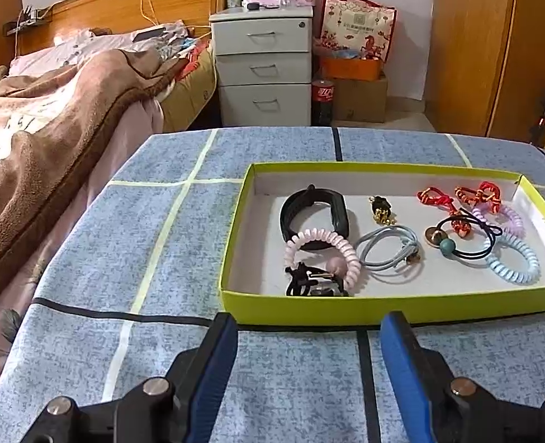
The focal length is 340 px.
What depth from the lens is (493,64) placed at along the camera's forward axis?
85.5cm

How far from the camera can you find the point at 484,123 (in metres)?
0.970

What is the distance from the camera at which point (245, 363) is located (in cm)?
19.4

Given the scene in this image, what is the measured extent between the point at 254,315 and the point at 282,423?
6.8cm

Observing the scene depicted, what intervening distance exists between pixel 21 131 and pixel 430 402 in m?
0.908

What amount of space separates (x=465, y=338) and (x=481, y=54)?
1.145m

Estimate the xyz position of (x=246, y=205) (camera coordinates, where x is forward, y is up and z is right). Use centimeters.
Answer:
(29.0, 1.3, -2.2)

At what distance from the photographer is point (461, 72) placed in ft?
3.642

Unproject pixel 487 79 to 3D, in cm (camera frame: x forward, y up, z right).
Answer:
(90.3, 48.0, 69.6)

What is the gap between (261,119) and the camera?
1426mm

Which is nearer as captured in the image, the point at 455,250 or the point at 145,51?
the point at 455,250

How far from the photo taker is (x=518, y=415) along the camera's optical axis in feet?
0.193

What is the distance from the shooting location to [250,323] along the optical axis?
0.212m

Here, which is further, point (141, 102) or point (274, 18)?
point (274, 18)

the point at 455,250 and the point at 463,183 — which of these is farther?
the point at 463,183

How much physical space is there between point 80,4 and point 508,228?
2.172 meters

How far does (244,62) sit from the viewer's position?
1.260 metres

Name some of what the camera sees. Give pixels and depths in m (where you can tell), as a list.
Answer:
- small gold charm [380, 208]: 0.280 m
- brown blanket [7, 164]
- grey elastic [388, 253]: 0.255 m
- pink coil tie [321, 249]
- shallow green-rimmed tray [403, 304]
- black band [312, 210]
